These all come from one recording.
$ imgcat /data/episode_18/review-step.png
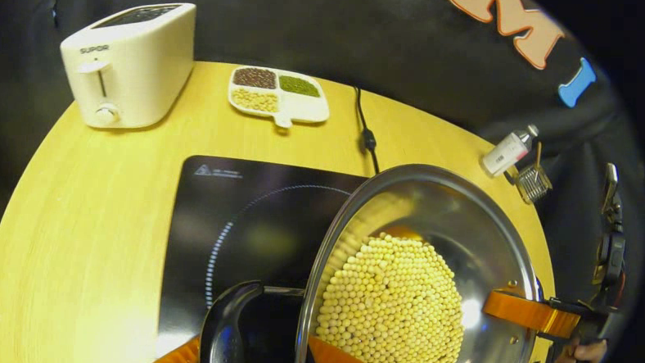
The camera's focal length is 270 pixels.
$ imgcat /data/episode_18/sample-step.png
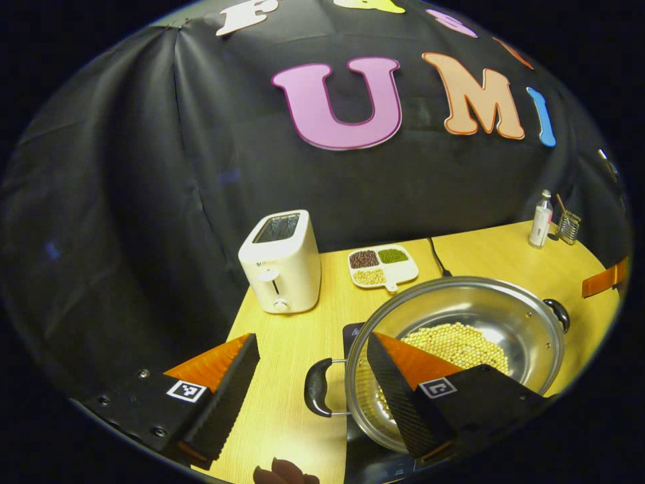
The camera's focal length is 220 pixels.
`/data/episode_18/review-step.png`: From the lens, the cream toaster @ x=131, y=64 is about 18.9 centimeters away.
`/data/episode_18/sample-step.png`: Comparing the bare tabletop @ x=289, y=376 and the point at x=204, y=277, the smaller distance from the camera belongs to the bare tabletop @ x=289, y=376.
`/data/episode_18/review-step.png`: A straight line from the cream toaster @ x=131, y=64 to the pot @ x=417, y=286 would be 35.8 centimeters long.
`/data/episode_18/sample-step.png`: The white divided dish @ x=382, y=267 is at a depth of 49.2 centimeters.
